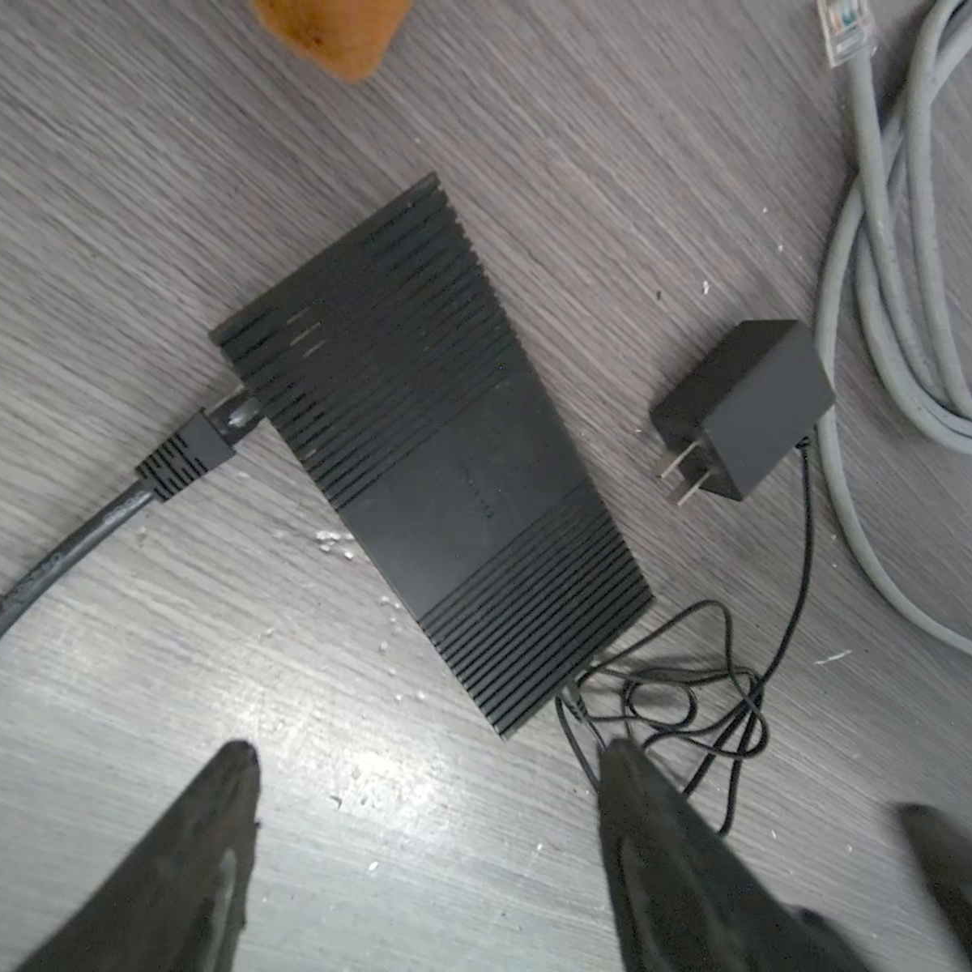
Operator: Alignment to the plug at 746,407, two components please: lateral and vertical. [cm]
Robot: right 11; up 2
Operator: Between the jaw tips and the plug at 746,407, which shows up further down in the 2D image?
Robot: the jaw tips
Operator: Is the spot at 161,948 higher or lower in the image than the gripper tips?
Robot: lower
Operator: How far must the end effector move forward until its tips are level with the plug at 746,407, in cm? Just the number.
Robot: 10
